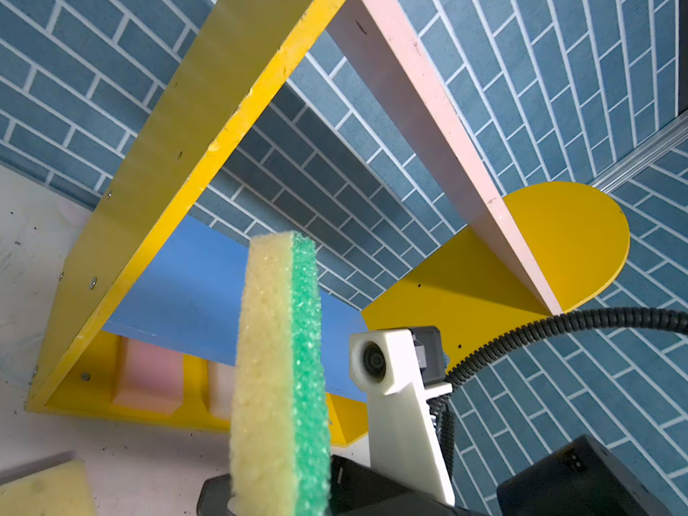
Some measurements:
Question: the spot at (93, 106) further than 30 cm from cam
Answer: Yes.

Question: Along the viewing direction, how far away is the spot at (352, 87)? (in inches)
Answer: 21.7

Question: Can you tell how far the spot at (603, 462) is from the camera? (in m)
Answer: 0.167

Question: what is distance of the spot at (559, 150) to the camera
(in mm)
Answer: 808

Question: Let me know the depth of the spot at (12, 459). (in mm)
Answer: 229

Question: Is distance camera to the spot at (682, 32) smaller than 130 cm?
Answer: Yes.

